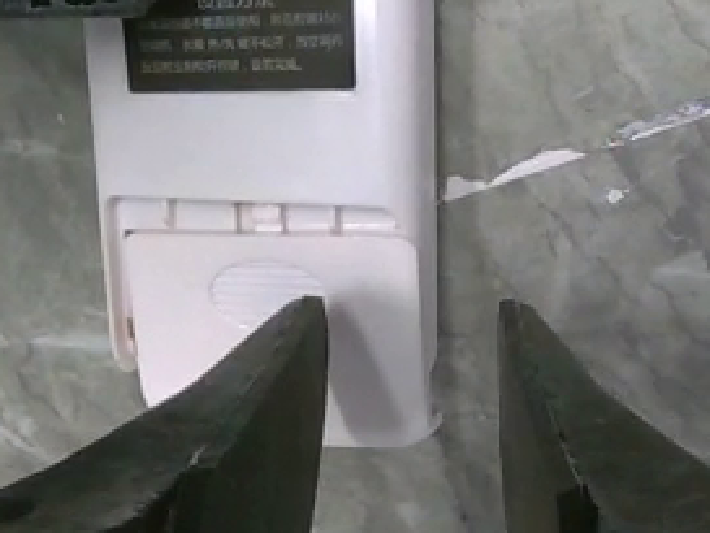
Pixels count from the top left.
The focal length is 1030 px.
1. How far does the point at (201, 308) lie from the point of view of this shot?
162 millimeters
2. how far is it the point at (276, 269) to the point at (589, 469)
77 millimeters
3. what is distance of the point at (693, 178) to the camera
150 millimeters
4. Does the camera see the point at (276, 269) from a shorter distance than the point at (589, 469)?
No
